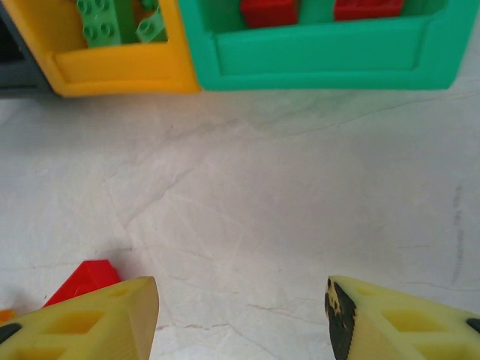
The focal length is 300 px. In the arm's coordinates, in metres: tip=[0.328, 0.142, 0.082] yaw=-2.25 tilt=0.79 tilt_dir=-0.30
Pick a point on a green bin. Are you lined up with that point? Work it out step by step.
Green bin: pixel (322, 52)
Going straight down, the gripper lands at: (288, 279)
Offset right in the image ≈ 0.030 m
Offset up in the image ≈ 0.100 m
Image right, in the arm's axes = (cos(yaw), sin(yaw)) = (cos(-2.25), sin(-2.25)) = (-0.628, -0.778)
Image up, in the arm's axes = (-sin(yaw), cos(yaw)) = (0.778, -0.628)
Move = offset right × image right + offset up × image up = 0.030 × (-0.628, -0.778) + 0.100 × (0.778, -0.628) = (0.059, -0.086) m
New position = tip + move = (0.328, 0.142) + (0.059, -0.086) = (0.387, 0.056) m
Distance to move = √(0.059² + (-0.086)²) = 0.104 m
Lined up (within 0.02 m)? 0.104 ≥ 0.02, so no
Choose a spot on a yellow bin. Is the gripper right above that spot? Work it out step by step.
Yellow bin: pixel (127, 71)
Going straight down, the gripper lands at: (288, 279)
Offset right in the image ≈ -0.084 m
Offset up in the image ≈ 0.121 m
Image right, in the arm's axes = (cos(yaw), sin(yaw)) = (cos(-2.25), sin(-2.25)) = (-0.628, -0.778)
Image up, in the arm's axes = (-sin(yaw), cos(yaw)) = (0.778, -0.628)
Move = offset right × image right + offset up × image up = -0.084 × (-0.628, -0.778) + 0.121 × (0.778, -0.628) = (0.147, -0.011) m
New position = tip + move = (0.328, 0.142) + (0.147, -0.011) = (0.475, 0.131) m
Distance to move = √(0.147² + (-0.011)²) = 0.147 m
Lined up (within 0.02 m)? 0.147 ≥ 0.02, so no
